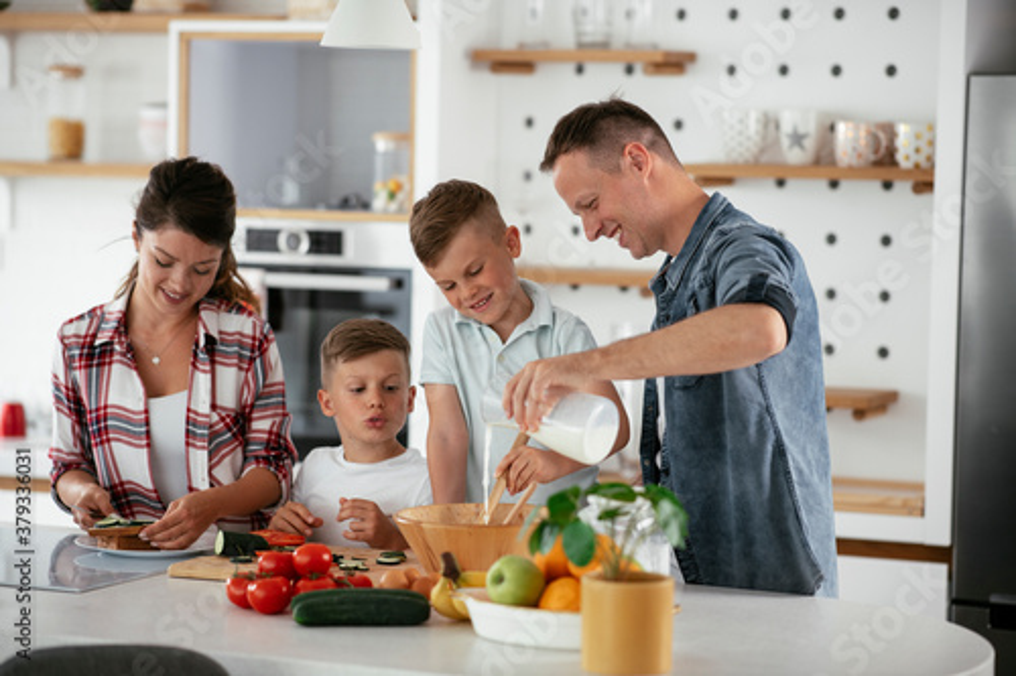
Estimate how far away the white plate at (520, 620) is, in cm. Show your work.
Edge pixels: (467, 610), (580, 638)
Real size ~ 12.5 cm
Apparent size = sqrt((580 - 467)**2 + (638 - 610)**2) = 116 px
Focal length ~ 1370 px
Distance = focal length * real size / apparent size = 1370 * 12.5 / 116 = 147.6 cm
